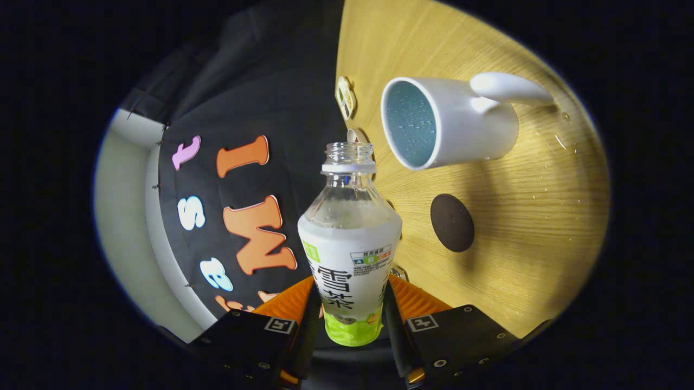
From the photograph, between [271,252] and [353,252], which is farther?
[271,252]

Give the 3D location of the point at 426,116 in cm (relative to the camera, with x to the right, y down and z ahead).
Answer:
(6.4, -8.3, 12.4)

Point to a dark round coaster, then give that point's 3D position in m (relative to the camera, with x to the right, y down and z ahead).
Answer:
(451, 222), at (0.148, 0.035, 0.232)

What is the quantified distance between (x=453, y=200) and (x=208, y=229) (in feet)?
3.209

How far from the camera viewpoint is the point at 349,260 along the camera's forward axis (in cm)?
8.6

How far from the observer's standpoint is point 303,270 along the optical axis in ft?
2.263

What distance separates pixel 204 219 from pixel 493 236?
1038 mm

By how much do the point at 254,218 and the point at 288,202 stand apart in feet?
0.584

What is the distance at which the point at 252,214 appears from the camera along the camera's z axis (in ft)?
2.216

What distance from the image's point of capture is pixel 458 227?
0.218 meters

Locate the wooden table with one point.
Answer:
(542,227)

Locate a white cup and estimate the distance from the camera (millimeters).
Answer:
(450, 122), 78 millimeters

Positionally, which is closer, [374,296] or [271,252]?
[374,296]

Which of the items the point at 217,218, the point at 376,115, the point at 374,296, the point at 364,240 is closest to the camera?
the point at 364,240

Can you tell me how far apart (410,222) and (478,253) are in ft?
0.665

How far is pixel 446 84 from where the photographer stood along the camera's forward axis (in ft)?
0.253

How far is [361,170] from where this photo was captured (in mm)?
92

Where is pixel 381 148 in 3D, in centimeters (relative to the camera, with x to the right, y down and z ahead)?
(7.5, -15.7, 42.7)

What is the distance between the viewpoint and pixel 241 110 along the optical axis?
27.24 inches

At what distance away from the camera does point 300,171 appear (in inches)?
27.62
